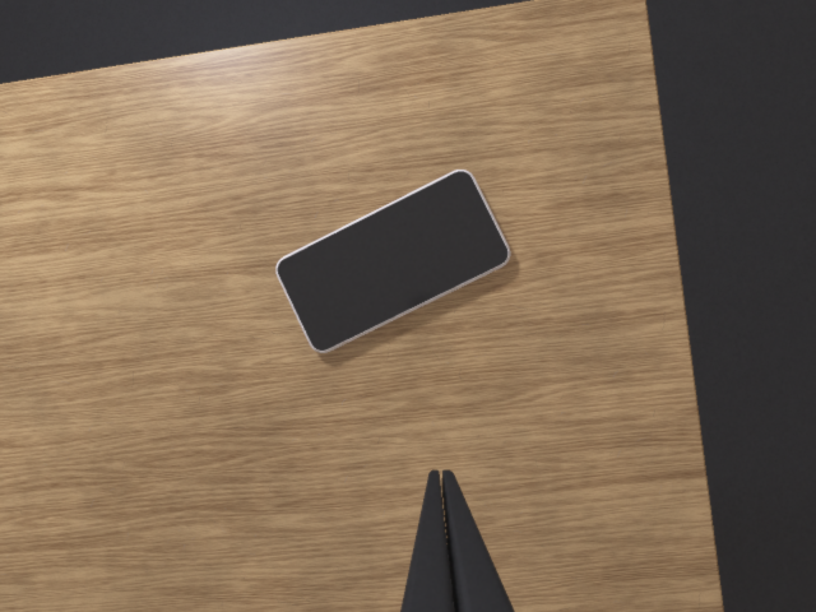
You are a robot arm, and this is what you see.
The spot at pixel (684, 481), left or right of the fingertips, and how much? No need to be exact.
7in to the right.
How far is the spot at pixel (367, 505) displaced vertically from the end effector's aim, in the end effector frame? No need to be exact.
7in down.
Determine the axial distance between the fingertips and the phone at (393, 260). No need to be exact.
8in.
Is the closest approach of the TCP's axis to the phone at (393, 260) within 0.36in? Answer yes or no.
No.
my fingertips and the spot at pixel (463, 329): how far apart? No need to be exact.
8in.
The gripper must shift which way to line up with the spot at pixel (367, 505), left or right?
Left.
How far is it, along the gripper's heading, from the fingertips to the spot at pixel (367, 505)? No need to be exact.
5in.
